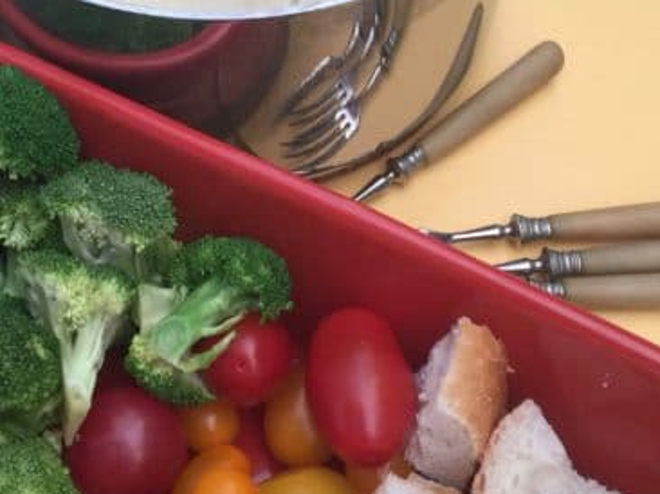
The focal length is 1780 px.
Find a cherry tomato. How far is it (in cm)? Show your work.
Pixel: (359, 386)
Edge pixels: (345, 309), (374, 464)
Apparent span = sqrt((374 - 345)**2 + (464 - 309)**2) = 158 px
Real span ~ 4.3 cm
Depth = focal length * real span / apparent span = 1780 * 4.3 / 158 = 48.4 cm
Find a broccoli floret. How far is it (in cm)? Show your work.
Pixel: (76, 318)
Edge pixels: (65, 253), (73, 439)
Apparent span = sqrt((73 - 65)**2 + (439 - 253)**2) = 186 px
Real span ~ 5.1 cm
Depth = focal length * real span / apparent span = 1780 * 5.1 / 186 = 48.8 cm
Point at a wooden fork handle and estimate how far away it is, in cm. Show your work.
Pixel: (495, 100)
Edge pixels: (424, 154), (559, 49)
Apparent span = sqrt((559 - 424)**2 + (154 - 49)**2) = 171 px
Real span ~ 5.4 cm
Depth = focal length * real span / apparent span = 1780 * 5.4 / 171 = 56.2 cm
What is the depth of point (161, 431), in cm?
49.1
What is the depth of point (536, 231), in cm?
53.4
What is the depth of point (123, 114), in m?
0.500
